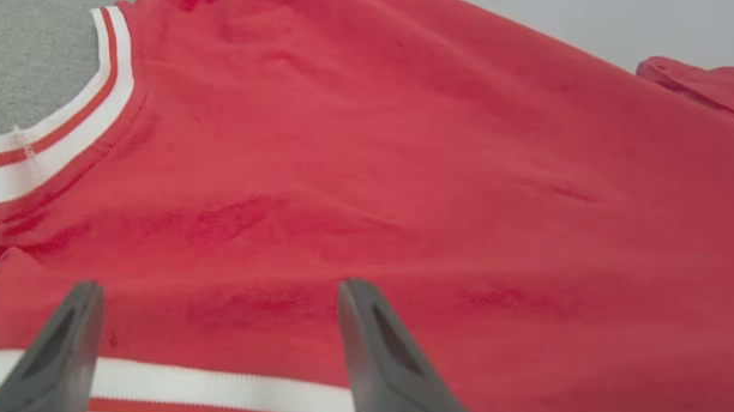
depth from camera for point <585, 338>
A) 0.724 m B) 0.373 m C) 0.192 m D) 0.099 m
C

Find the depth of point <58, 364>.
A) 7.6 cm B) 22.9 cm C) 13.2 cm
A

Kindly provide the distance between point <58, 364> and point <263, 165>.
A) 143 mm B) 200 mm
A

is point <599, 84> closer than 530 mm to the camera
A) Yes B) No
A

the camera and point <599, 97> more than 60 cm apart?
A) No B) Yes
A

